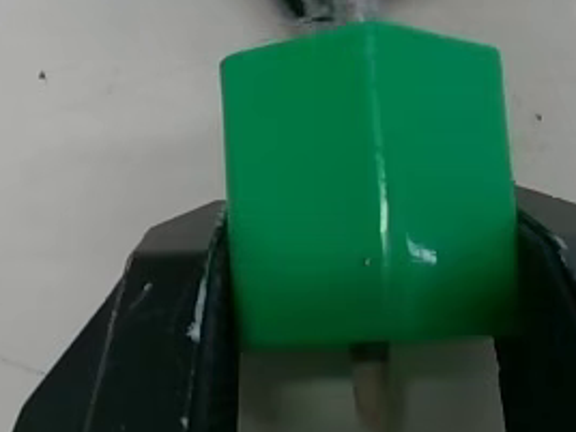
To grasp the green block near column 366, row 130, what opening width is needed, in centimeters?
Close to 2.7 centimeters.
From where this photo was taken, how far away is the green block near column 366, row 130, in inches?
3.0 inches.
